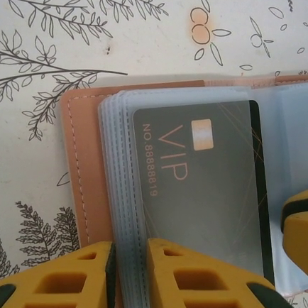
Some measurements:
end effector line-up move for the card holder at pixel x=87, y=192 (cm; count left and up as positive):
(1.5, 1.5)
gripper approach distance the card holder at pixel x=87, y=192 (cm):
1.3
